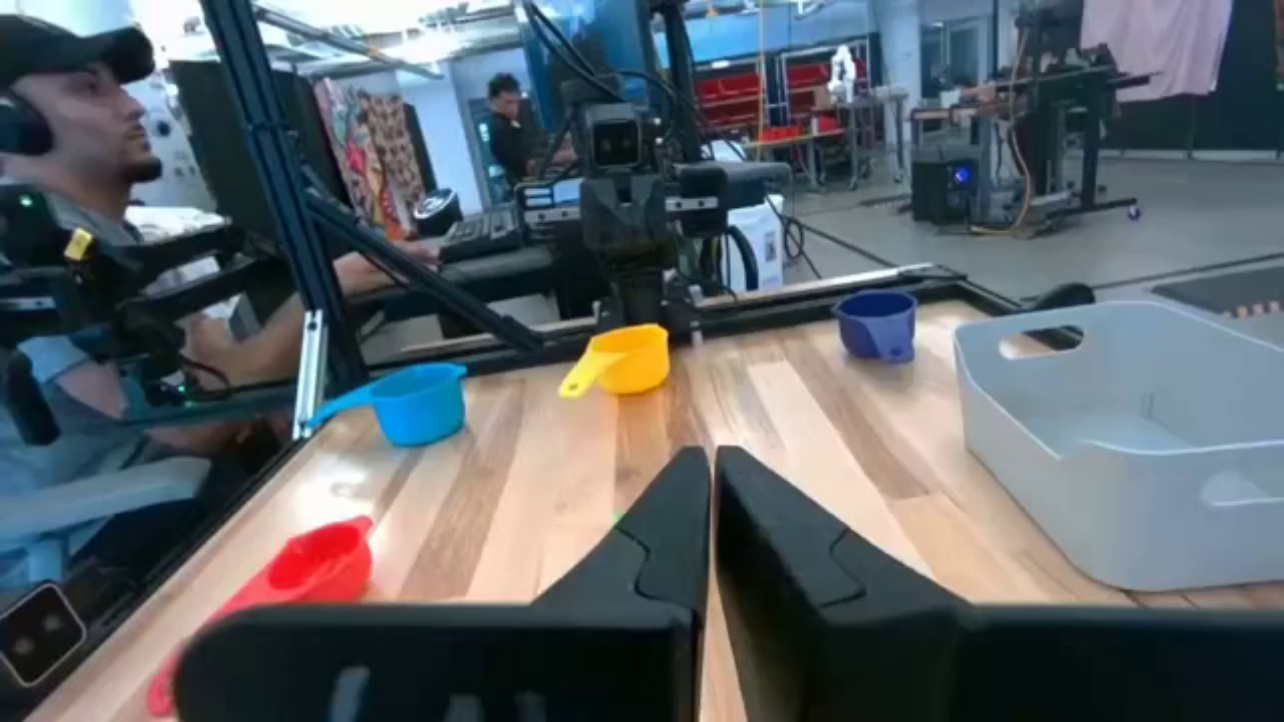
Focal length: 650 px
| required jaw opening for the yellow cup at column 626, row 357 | 9 cm |
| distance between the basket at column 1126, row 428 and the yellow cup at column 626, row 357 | 40 cm |
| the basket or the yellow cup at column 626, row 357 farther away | The yellow cup |
